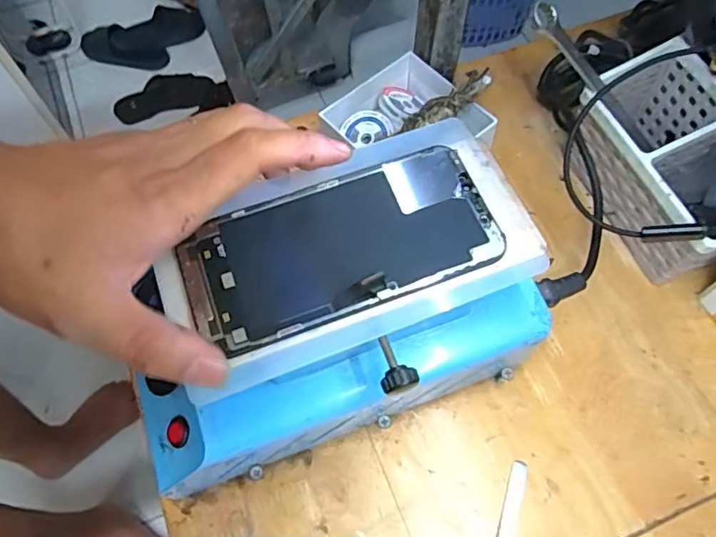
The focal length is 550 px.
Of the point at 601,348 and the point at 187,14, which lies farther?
the point at 187,14

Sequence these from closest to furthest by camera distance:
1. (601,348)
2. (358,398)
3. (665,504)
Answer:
(358,398)
(665,504)
(601,348)

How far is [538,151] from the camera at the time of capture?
0.470 meters

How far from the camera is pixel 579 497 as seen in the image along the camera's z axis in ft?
1.145

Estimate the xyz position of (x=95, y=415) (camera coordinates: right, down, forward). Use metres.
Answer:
(-0.479, 0.267, 0.999)

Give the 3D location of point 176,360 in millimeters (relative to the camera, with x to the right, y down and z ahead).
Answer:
(-73, 37, 220)

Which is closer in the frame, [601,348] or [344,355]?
[344,355]

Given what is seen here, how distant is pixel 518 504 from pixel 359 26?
1.540 metres

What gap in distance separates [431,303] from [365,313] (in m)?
0.033

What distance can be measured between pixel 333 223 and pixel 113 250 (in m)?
0.109

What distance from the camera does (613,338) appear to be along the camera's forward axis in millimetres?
393

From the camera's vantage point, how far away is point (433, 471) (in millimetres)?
361

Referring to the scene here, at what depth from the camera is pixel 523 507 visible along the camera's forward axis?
349 mm

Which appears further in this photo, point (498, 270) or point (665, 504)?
point (665, 504)

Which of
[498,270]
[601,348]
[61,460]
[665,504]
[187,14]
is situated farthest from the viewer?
[187,14]

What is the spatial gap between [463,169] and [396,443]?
0.618 ft

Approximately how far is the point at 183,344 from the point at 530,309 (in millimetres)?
197

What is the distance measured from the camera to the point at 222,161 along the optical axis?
0.229 meters

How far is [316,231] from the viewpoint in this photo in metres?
0.285

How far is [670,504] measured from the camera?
1.132ft

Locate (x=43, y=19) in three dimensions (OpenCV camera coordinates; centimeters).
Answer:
(-83.3, -65.7, 144.9)

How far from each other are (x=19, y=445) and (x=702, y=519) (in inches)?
35.12

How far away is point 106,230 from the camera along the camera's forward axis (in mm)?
220
